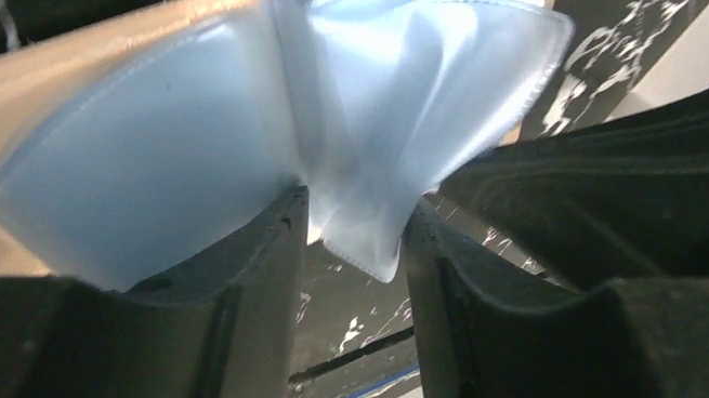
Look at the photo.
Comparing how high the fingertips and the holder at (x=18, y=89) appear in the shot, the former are lower.
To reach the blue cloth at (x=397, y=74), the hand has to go right.
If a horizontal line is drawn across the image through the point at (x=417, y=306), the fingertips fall above it.
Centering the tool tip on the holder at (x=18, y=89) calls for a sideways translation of 2.5 in to the left.
